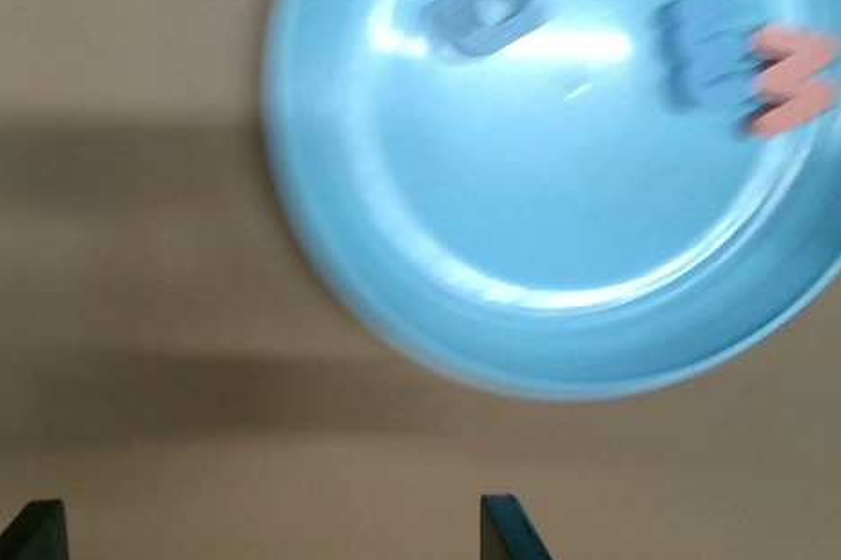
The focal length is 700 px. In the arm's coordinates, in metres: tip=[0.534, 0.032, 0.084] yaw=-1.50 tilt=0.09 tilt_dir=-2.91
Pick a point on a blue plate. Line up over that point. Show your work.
Blue plate: at (560, 231)
Going straight down, the gripper lands at: (284, 367)
Error right in the picture ≈ 0.096 m
Error up in the picture ≈ 0.048 m
Picture right, in the arm's axes = (cos(yaw), sin(yaw)) = (cos(-1.50), sin(-1.50)) = (0.071, -0.997)
Picture up, in the arm's axes = (-sin(yaw), cos(yaw)) = (0.997, 0.071)
Move = error right * picture right + error up * picture up = 0.096 * (0.071, -0.997) + 0.048 * (0.997, 0.071) = (0.055, -0.092) m
New position = tip + move = (0.534, 0.032) + (0.055, -0.092) = (0.589, -0.060) m
Length of the move = sqrt(0.055^2 + (-0.092)^2) = 0.107 m
Lined up before the move (within 0.02 m)? 0.107 >= 0.02, so no
